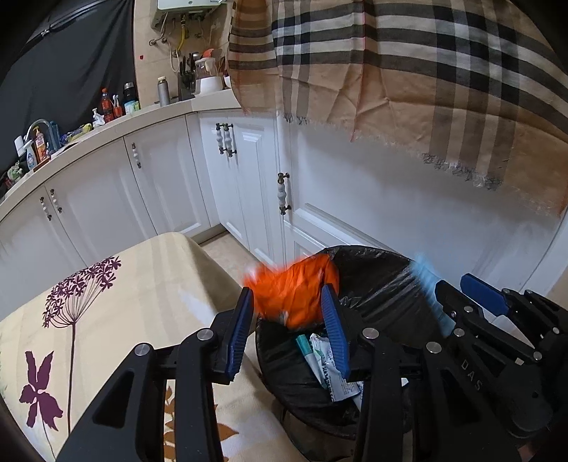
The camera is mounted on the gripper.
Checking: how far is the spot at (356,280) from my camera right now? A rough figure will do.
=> Estimated at 34 cm.
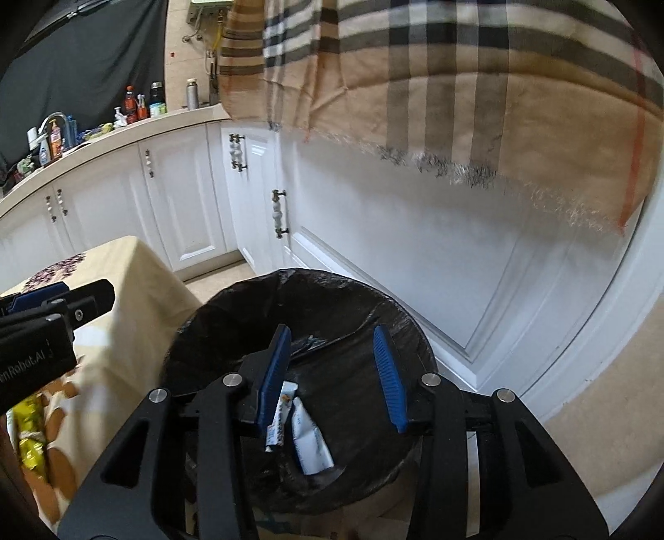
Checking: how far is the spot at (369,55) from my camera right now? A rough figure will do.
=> Estimated at 17 cm.
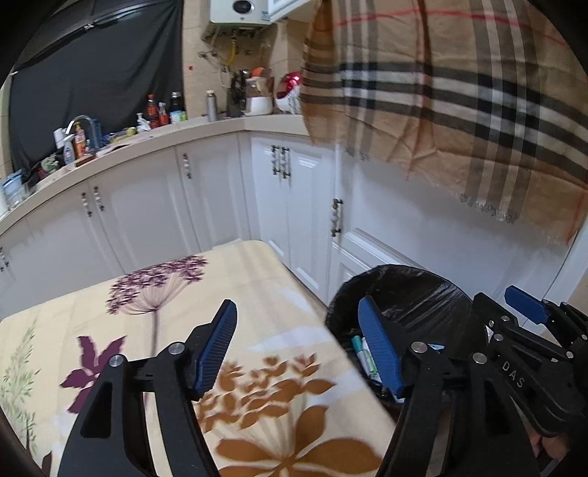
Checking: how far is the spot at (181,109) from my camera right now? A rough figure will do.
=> Estimated at 114 cm.
